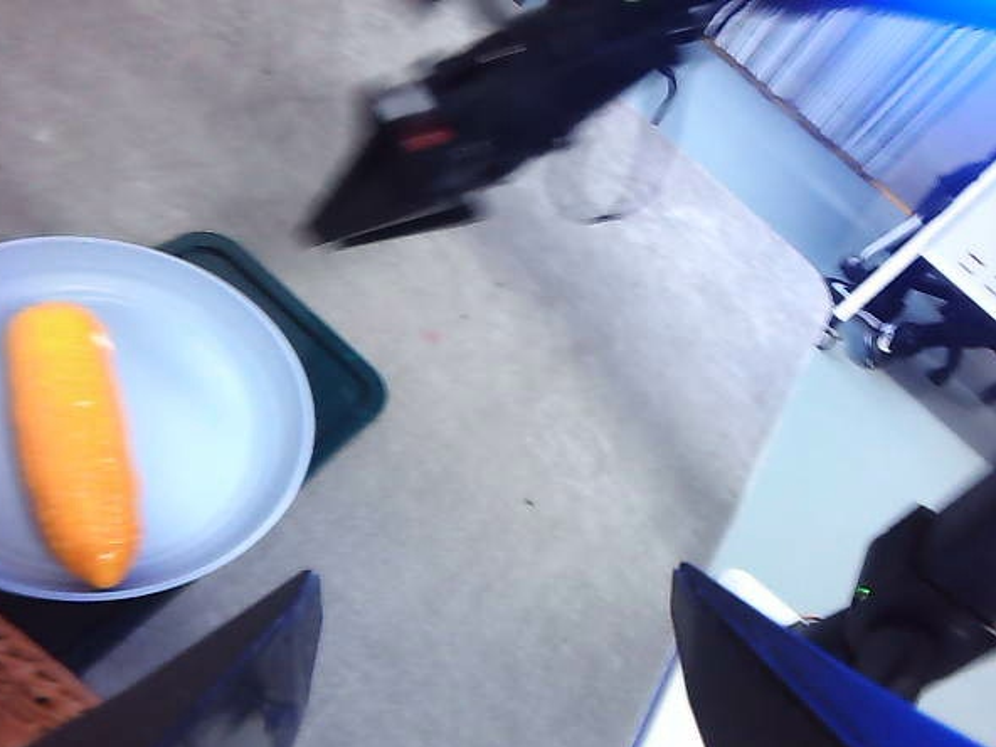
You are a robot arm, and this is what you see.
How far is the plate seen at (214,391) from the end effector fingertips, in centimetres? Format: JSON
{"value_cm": 35.8}
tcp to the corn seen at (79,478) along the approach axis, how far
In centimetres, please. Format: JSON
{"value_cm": 21.1}
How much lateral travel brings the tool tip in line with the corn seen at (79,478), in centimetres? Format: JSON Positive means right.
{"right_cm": -19.2}
